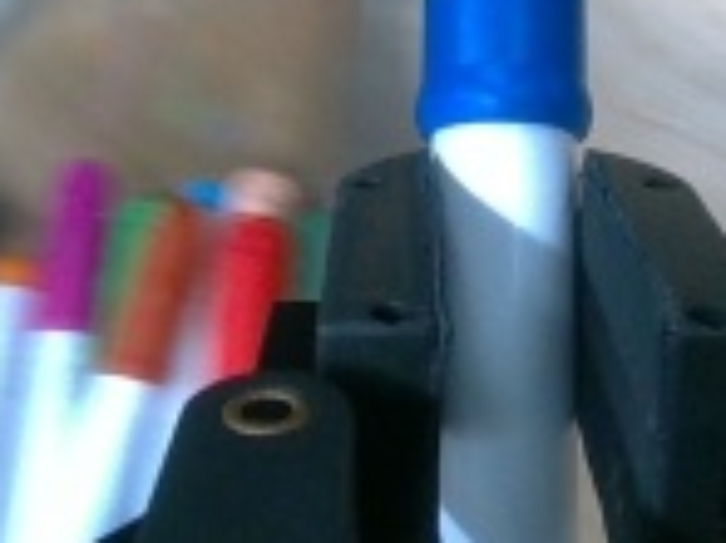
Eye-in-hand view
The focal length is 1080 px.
What's the depth of the blue-capped white marker at pixel [506, 32] in this frame in millimetres?
Answer: By my estimate, the blue-capped white marker at pixel [506, 32] is 105 millimetres from the camera.
What's the depth of the surface at [12, 476] in this frame in millimetres?
Answer: By my estimate, the surface at [12, 476] is 260 millimetres from the camera.
What's the depth of the surface at [481, 175] in this frame in millimetres?
Answer: By my estimate, the surface at [481, 175] is 101 millimetres from the camera.
